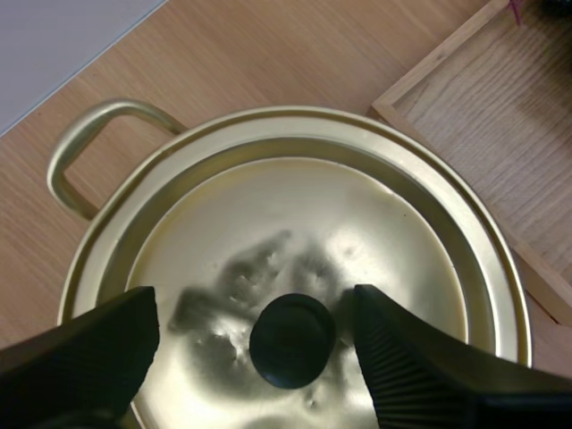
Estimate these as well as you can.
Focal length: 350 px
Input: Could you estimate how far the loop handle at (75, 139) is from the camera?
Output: 0.121 m
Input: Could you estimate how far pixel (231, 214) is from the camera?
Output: 0.135 m
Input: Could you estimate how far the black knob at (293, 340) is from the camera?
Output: 0.100 m
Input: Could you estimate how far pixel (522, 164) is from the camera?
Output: 0.195 m
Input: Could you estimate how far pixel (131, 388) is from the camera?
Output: 0.099 m
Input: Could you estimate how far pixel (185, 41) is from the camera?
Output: 0.220 m
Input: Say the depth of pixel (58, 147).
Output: 0.119 m
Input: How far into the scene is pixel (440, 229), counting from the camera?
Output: 0.132 m
